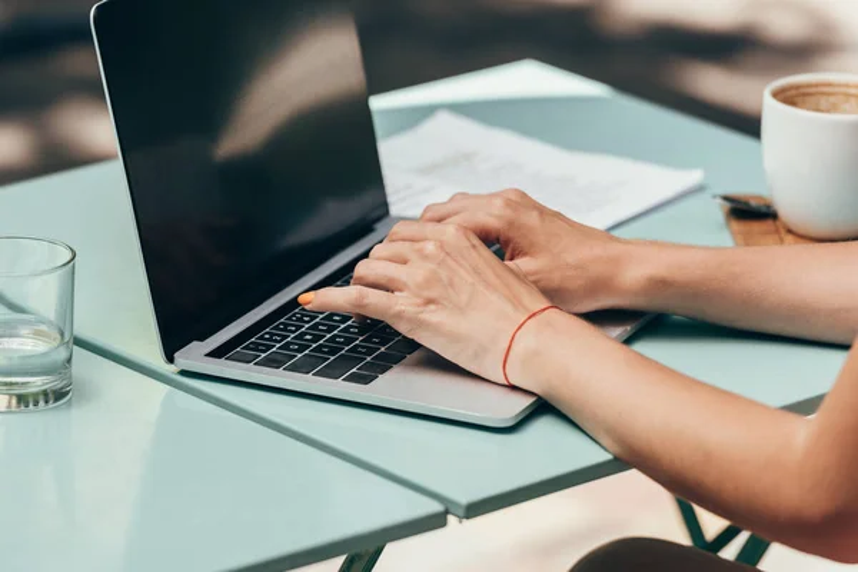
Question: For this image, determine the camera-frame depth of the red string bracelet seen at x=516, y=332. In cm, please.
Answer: 116 cm

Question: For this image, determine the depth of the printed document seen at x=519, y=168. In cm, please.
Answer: 153 cm

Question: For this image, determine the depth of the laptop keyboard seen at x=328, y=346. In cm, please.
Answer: 120 cm

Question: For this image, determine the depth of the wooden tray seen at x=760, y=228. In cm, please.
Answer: 142 cm

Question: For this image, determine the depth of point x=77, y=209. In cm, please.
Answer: 146 cm

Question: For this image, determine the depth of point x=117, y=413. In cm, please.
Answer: 117 cm

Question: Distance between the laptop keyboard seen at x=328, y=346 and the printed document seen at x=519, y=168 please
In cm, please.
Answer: 38 cm

